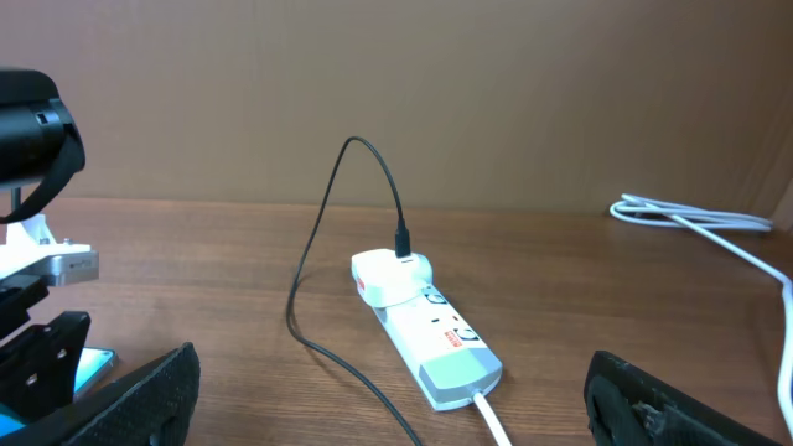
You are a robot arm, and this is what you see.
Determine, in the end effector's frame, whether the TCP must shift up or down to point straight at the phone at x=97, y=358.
It's down in the gripper's frame.
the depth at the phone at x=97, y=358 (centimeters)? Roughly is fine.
The phone at x=97, y=358 sits about 33cm away.
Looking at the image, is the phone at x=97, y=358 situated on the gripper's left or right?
Left for the phone at x=97, y=358.
